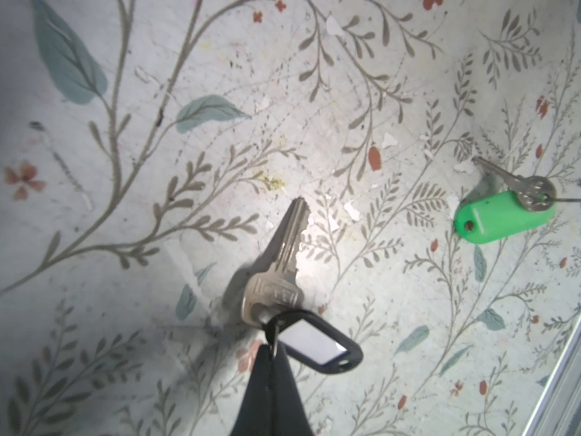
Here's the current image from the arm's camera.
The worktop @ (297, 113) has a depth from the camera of 10.3 centimeters.
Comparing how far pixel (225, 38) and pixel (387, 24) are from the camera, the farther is pixel (387, 24).
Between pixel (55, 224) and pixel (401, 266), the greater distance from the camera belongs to pixel (401, 266).
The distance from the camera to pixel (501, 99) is 15.0 centimeters.
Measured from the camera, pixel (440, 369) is 15.8 centimeters away.
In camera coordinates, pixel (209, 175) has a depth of 9.2 centimeters.
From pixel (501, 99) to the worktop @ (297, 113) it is 12.7 centimeters.
